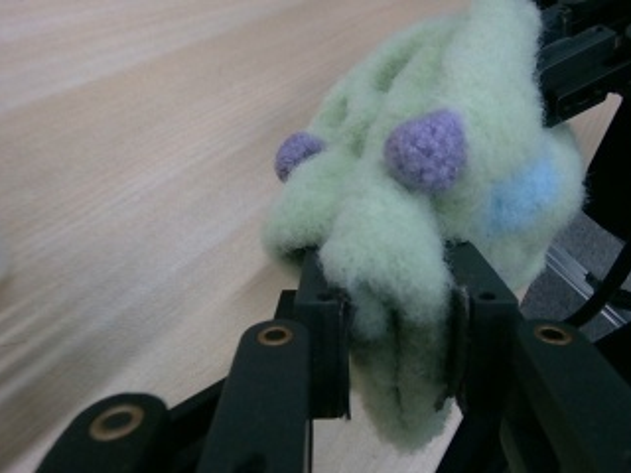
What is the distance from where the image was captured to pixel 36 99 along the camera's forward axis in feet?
0.519

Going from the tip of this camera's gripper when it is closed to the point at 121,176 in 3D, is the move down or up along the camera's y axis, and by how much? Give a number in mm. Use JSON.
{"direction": "up", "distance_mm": 27}

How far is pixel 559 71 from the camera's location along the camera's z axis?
94 mm

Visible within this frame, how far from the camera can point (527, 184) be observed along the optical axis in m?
0.085

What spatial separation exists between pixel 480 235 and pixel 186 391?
95 millimetres

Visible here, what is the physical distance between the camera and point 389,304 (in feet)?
0.253

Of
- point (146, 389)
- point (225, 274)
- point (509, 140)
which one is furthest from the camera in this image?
point (225, 274)

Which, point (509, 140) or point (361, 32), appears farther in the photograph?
point (361, 32)

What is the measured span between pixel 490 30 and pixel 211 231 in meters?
0.109

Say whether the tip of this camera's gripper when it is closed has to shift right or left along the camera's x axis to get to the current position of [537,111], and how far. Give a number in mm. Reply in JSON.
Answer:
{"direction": "right", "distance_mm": 27}

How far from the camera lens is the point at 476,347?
0.227 ft

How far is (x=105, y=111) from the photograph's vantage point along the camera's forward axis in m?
0.165

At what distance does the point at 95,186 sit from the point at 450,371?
0.422 ft

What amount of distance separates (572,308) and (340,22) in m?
0.976

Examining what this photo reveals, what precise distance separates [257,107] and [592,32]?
13.3 centimetres

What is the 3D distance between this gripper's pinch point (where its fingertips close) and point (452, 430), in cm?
7.1

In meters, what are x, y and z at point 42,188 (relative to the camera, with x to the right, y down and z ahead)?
(-0.087, -0.015, 0.143)

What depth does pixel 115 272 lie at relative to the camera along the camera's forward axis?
0.454 feet

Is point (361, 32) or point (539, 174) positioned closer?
point (539, 174)

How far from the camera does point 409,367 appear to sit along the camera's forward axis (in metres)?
0.081

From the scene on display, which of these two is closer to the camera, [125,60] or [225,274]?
[225,274]

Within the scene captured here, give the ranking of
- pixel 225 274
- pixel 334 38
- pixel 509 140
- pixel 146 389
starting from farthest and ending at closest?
1. pixel 334 38
2. pixel 225 274
3. pixel 146 389
4. pixel 509 140

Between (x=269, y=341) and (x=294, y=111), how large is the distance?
0.150 m

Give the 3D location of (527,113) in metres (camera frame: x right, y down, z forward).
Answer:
(0.043, -0.025, 0.083)

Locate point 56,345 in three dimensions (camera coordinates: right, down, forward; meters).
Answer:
(-0.071, 0.030, 0.124)

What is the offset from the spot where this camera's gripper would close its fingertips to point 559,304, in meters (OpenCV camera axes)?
(0.550, 0.153, 0.840)

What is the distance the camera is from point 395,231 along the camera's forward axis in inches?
2.96
